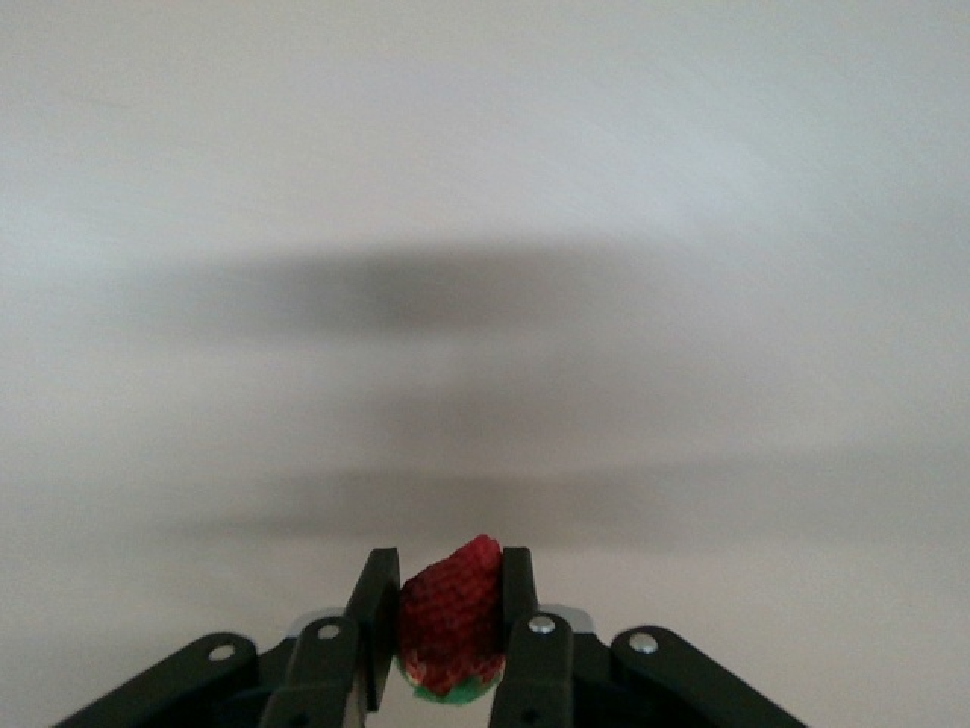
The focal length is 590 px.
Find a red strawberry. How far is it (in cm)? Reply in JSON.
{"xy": [449, 618], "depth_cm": 13.6}
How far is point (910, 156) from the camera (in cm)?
18.6
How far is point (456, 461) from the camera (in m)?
0.226
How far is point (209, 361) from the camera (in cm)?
22.7
